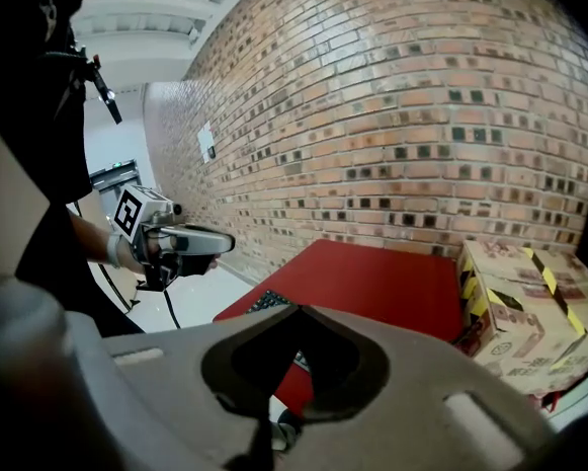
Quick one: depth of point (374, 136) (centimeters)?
43.8 cm.
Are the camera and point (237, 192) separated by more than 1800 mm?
No.
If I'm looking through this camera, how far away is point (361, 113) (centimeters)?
42.6 cm.
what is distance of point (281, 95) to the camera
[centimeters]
56.4 cm.
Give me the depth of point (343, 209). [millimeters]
645 mm.
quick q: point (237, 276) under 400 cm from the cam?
Yes.
